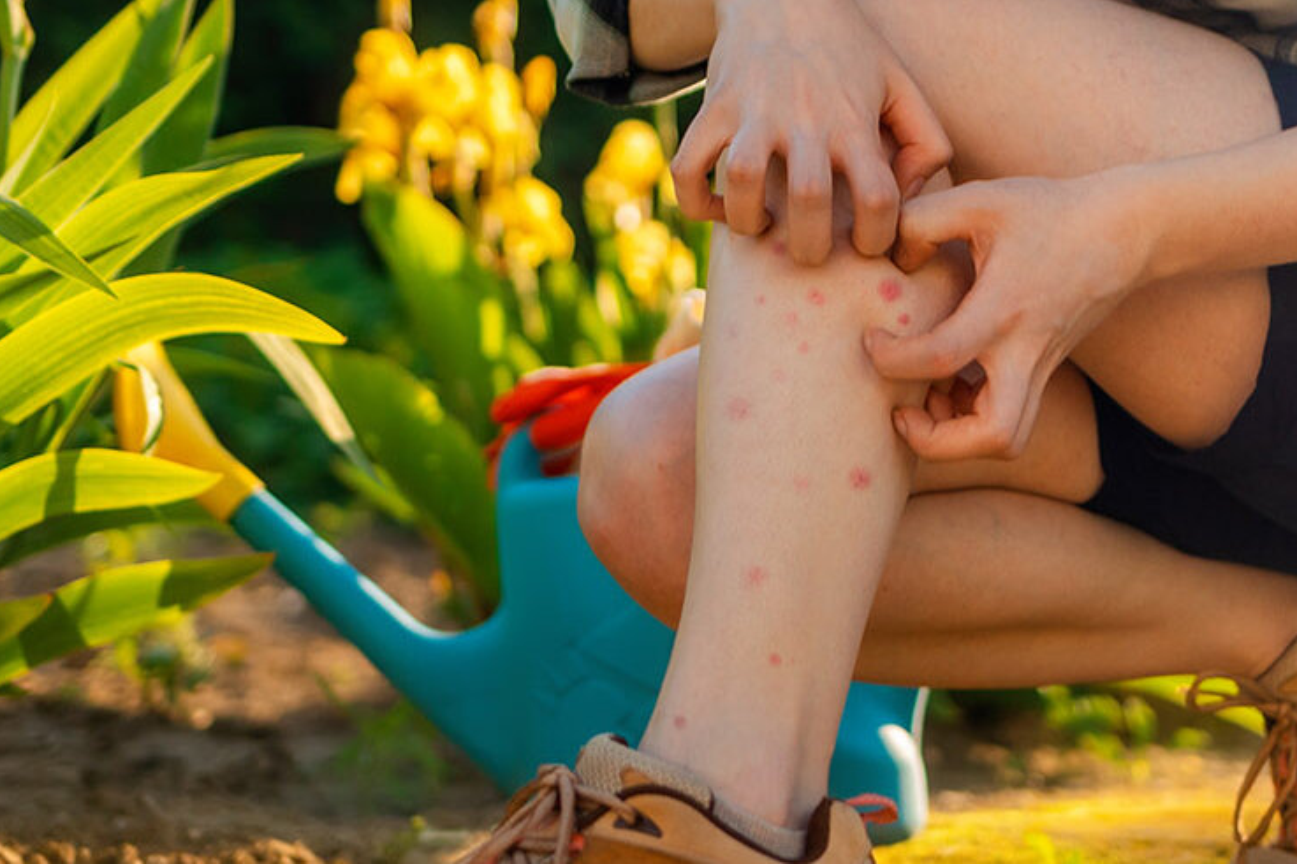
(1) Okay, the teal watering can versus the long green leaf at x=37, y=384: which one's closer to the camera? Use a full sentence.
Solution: Checking the teal watering can against the long green leaf at x=37, y=384, the one with less depth is the long green leaf.
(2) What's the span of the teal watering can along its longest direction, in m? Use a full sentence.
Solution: The overall length of the teal watering can works out to 0.6 meters.
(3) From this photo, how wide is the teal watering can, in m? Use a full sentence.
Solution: The breadth of the teal watering can is about 0.2 meters.
